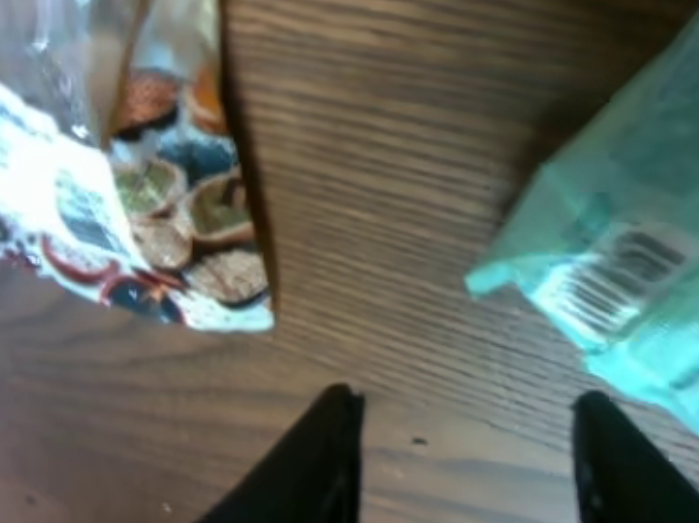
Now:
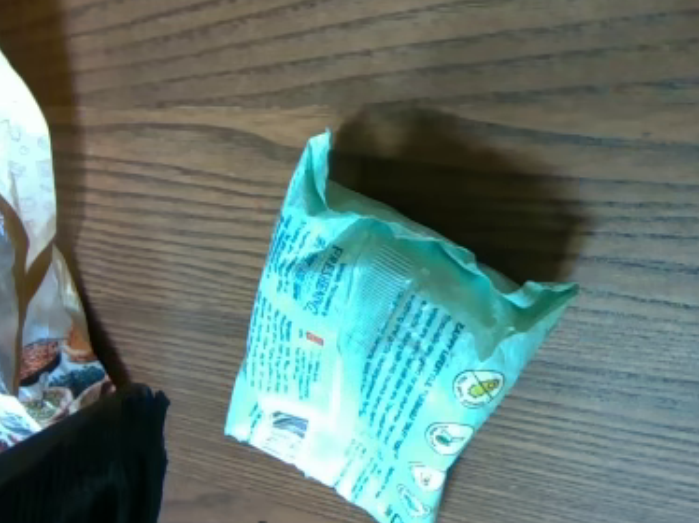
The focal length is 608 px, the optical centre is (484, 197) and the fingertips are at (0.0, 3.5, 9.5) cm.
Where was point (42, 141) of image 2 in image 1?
out of view
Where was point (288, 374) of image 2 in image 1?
out of view
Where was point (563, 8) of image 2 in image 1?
out of view
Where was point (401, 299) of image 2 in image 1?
out of view
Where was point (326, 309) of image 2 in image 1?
out of view
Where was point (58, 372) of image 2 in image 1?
[172, 137]
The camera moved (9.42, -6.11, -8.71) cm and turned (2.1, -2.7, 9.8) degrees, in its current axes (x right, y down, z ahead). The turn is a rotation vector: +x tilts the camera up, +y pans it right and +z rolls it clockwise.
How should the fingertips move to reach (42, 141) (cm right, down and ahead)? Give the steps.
Same point in image 1: out of view, so can't triangulate
Estimated depth ≈ 18.3 cm
Right of the camera ≈ -13.5 cm
Down from the camera ≈ -1.7 cm
Offset = (right, down, depth) - fingertips = (-13.5, -1.7, 18.3) - (0.0, 3.5, 9.5) = (-13.5, -5.2, 8.8) cm
If I closed now, would that point be between the fingertips? no
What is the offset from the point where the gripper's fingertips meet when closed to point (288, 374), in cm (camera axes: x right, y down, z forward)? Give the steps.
Same point in image 1: out of view, so can't triangulate
Estimated depth ≈ 17.2 cm
Right of the camera = (x - centre x) × depth / focal length = (288 - 484) × 17.2 / 608 = -5.5 cm
Down from the camera = (y - centre y) × depth / focal length = (374 - 197) × 17.2 / 608 = 5.0 cm
Offset = (right, down, depth) - fingertips = (-5.5, 5.0, 17.2) - (0.0, 3.5, 9.5) = (-5.5, 1.5, 7.7) cm
If I closed now, would that point be between the fingertips? no
